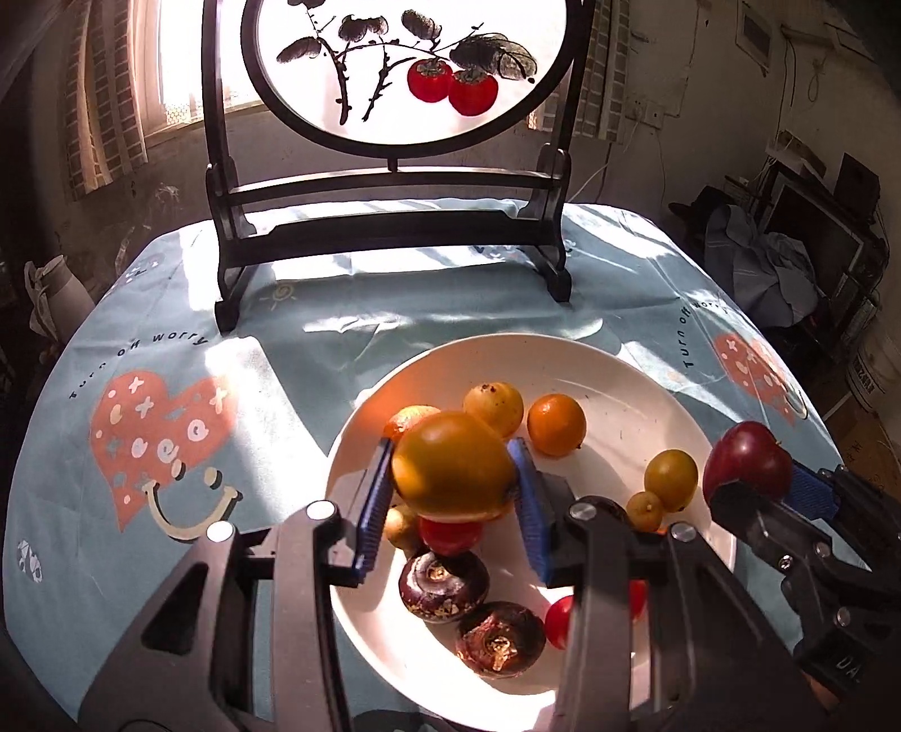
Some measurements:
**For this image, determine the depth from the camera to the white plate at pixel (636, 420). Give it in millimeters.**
234

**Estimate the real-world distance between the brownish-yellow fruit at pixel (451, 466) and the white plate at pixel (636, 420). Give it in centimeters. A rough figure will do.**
20

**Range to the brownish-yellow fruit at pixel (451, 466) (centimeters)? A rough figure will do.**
9

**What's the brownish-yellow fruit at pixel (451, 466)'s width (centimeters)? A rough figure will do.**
4

